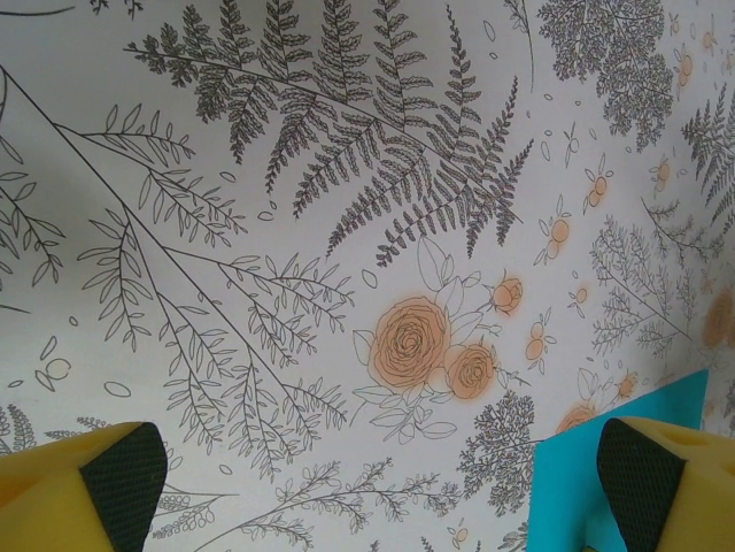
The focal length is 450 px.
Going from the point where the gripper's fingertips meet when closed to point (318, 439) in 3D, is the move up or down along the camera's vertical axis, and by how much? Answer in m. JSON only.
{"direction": "down", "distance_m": 0.029}

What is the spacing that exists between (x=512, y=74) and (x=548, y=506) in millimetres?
240

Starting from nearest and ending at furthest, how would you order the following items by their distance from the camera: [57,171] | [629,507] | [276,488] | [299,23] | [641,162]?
[629,507]
[57,171]
[299,23]
[276,488]
[641,162]

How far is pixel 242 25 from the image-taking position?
0.131m

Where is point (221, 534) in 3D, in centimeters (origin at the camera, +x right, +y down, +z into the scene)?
(-5.4, 9.2, 15.9)

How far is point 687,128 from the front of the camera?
266mm

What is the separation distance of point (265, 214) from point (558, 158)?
14.5 cm

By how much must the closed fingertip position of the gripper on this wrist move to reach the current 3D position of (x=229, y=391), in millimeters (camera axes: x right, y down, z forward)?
(-50, 4, 57)

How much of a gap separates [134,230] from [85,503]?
7.8 centimetres

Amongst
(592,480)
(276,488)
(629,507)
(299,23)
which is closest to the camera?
(629,507)

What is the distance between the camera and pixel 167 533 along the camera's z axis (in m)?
0.148

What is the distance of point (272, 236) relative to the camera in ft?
0.486

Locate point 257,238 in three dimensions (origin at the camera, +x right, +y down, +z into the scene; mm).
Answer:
(-37, -12, 146)

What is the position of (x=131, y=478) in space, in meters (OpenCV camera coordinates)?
(-0.045, 0.038, 0.084)

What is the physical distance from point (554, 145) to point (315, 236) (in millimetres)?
128

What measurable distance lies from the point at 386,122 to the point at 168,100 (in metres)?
0.073

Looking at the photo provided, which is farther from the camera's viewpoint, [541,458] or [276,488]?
[541,458]

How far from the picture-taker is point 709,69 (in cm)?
26.6

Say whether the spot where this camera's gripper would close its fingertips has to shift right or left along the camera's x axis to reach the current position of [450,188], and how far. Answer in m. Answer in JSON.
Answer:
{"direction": "right", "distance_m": 0.030}

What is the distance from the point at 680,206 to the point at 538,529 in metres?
0.217

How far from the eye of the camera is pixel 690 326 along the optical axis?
31.7 centimetres

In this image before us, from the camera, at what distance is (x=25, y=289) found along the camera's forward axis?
11.7 centimetres

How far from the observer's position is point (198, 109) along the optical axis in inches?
5.10

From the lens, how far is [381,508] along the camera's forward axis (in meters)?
0.196

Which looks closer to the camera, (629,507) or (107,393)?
(629,507)

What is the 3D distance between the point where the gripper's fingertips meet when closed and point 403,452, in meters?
0.112

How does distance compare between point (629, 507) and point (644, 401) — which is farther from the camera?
point (644, 401)
